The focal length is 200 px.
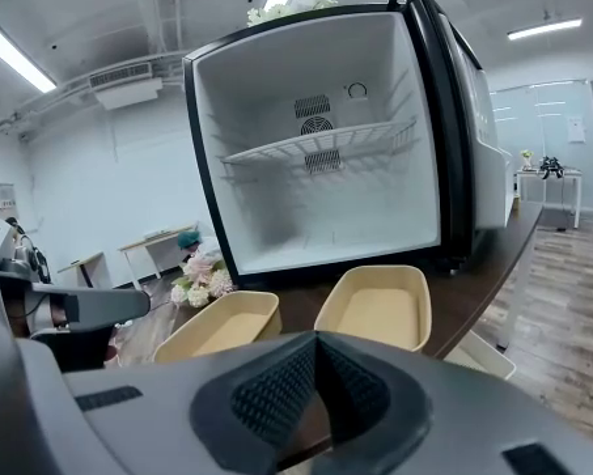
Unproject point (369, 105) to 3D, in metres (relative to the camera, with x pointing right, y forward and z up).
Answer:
(0.179, 0.424, 0.339)

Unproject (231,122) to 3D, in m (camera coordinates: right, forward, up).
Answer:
(-0.150, 0.398, 0.253)

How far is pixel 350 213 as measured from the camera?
1.691 ft

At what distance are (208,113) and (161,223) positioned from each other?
3277 mm

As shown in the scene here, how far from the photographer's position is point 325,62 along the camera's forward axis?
339mm

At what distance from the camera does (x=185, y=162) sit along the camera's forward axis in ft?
9.626

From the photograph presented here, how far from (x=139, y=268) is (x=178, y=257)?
0.730 meters

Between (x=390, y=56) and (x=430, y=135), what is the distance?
0.632ft

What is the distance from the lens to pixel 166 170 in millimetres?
2856

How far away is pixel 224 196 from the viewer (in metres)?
0.362

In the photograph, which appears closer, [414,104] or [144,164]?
[414,104]

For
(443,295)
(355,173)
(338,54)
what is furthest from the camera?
(355,173)

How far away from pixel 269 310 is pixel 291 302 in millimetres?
49

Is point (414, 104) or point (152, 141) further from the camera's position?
point (152, 141)

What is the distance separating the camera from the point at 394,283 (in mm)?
280

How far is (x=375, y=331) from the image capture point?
8.69 inches

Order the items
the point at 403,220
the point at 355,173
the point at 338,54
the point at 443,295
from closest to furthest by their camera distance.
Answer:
the point at 443,295
the point at 338,54
the point at 403,220
the point at 355,173

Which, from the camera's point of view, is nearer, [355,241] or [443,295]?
[443,295]

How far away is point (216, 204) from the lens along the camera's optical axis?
0.347 metres

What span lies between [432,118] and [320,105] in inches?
11.87

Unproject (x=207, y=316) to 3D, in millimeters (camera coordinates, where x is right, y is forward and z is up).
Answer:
(-138, 284, -119)

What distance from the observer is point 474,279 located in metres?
0.245

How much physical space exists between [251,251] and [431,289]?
1.134ft
